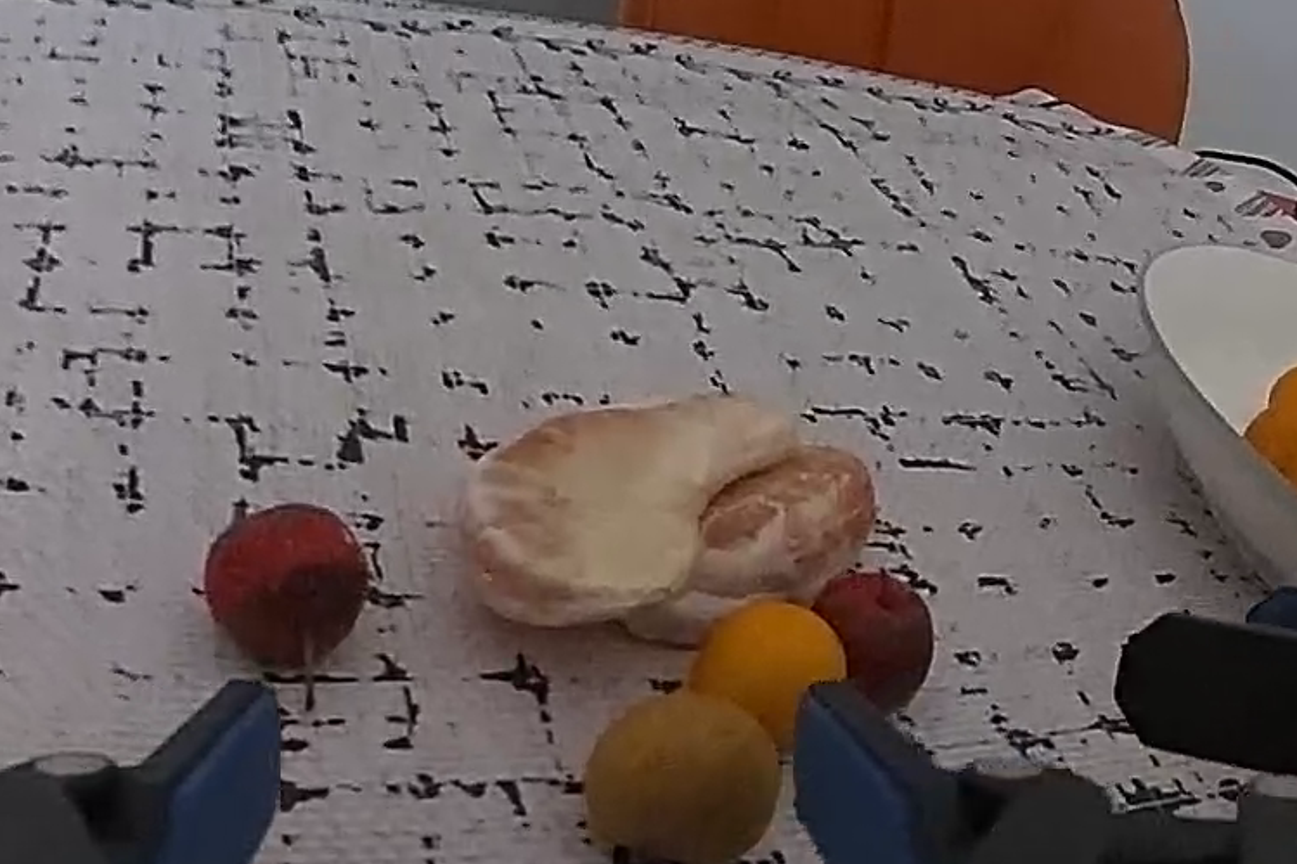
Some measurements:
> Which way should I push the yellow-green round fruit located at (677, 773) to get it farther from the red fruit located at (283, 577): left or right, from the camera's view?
right
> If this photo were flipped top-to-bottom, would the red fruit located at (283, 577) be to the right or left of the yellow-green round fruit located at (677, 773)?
left
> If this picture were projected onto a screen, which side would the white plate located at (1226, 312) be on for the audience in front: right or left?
right
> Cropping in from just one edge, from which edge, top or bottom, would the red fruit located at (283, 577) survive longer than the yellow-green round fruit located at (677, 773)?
bottom
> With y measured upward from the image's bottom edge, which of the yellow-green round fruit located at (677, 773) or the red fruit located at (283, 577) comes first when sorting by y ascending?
the yellow-green round fruit
